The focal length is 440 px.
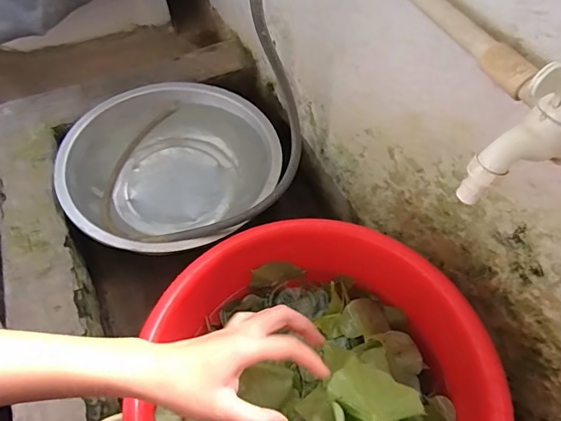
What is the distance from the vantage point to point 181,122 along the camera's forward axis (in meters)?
0.991

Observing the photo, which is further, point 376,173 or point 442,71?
point 376,173

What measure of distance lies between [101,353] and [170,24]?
3.940 feet

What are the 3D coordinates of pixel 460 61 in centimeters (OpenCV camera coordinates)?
(18.0, -14.9, 44.0)

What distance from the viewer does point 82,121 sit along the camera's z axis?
3.013 ft

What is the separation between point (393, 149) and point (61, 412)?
58.4 centimetres

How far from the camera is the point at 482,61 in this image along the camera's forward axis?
360 millimetres

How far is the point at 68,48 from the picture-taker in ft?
4.107

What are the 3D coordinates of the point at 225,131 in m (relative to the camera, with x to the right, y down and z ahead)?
(-0.124, -0.178, 0.988)

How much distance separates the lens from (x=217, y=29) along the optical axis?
1.320 m

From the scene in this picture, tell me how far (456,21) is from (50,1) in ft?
3.119

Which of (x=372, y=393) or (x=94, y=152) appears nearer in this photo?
(x=372, y=393)

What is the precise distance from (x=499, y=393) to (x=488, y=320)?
0.490 feet

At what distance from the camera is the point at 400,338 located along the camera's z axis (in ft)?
1.689

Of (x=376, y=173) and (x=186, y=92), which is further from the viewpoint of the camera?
(x=186, y=92)

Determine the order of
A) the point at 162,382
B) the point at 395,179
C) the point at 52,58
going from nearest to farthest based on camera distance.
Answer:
the point at 162,382 < the point at 395,179 < the point at 52,58

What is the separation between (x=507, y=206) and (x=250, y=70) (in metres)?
0.772

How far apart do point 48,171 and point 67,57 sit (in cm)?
54.8

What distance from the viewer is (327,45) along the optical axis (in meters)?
0.687

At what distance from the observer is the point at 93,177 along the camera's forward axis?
3.024 ft

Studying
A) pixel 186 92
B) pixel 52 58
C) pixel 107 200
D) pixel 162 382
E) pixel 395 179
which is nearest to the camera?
pixel 162 382

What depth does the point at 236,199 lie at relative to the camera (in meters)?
0.897

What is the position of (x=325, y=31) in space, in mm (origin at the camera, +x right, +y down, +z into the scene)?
(69, -275, 676)
